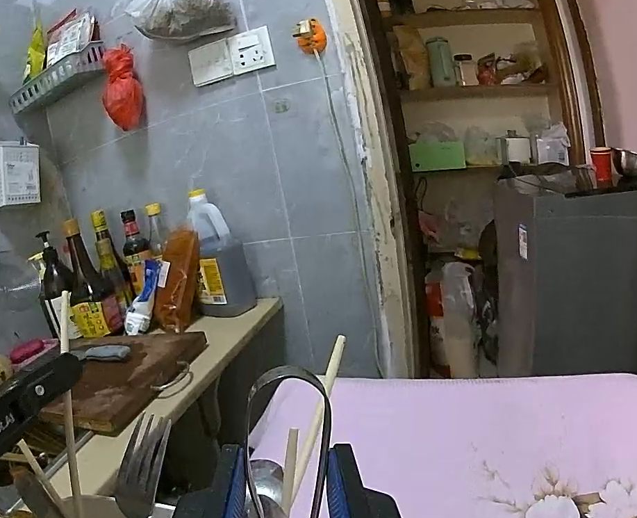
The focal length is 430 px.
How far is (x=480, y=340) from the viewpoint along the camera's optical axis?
173.5cm

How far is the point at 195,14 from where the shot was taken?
26.69 inches

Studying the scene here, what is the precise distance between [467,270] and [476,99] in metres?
0.853

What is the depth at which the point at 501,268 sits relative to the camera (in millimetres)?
1478

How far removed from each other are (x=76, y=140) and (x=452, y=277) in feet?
4.652

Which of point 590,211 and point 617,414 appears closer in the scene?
point 617,414

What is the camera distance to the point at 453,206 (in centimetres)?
194.2

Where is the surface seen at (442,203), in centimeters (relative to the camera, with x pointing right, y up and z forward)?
(58.0, 27.7, 195.8)

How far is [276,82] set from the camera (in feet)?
2.497

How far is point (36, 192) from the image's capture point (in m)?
0.806

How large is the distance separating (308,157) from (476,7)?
1553 mm

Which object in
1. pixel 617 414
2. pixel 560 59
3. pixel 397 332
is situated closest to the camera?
pixel 617 414

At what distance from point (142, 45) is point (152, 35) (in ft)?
0.365

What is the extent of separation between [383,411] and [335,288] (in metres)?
0.423

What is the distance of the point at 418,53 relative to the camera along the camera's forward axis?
1821 millimetres

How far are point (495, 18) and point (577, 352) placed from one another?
61.50 inches

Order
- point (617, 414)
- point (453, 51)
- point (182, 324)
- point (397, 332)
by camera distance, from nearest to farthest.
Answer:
point (617, 414)
point (182, 324)
point (397, 332)
point (453, 51)

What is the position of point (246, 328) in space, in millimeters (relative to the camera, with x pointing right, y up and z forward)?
(-126, -122, 743)

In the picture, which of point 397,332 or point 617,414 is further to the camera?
point 397,332

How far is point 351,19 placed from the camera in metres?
0.708

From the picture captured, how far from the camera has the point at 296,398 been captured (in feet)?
1.571

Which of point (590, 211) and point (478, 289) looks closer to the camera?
point (590, 211)

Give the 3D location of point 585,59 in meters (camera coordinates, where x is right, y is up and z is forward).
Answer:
(1.142, 0.924, 1.438)
